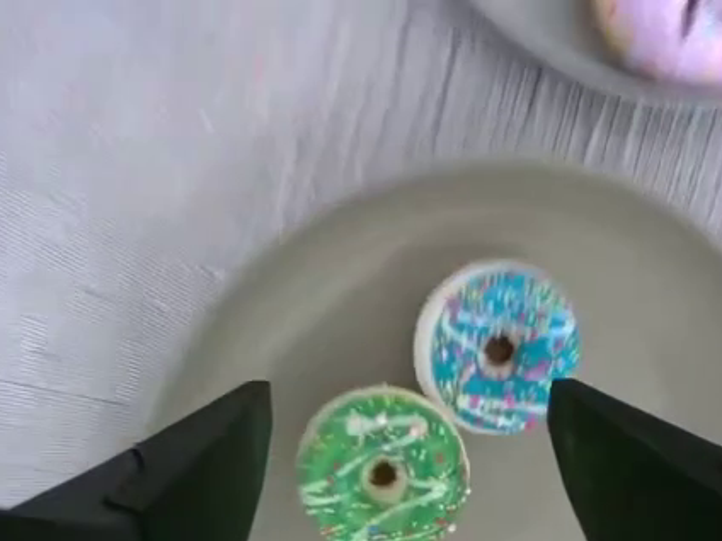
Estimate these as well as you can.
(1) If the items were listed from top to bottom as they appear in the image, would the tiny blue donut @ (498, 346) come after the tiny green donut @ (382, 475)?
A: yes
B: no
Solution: B
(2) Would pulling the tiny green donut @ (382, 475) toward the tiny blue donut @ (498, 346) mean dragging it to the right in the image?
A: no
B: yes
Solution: B
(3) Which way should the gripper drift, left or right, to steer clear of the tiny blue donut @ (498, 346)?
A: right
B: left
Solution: B
